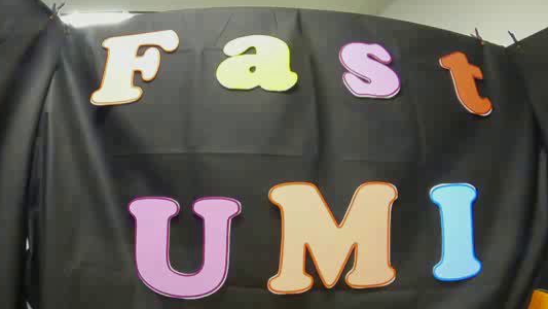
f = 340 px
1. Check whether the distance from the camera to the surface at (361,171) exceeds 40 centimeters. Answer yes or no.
Yes
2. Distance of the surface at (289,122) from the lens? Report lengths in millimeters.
The depth is 865 millimeters.
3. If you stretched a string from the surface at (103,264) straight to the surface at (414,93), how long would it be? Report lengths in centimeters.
Around 103.1 centimeters.
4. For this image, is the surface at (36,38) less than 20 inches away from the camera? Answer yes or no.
No
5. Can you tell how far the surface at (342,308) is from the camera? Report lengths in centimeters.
The surface at (342,308) sits about 71.3 centimeters away.
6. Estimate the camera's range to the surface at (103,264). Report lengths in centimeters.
Depth: 71.1 centimeters.
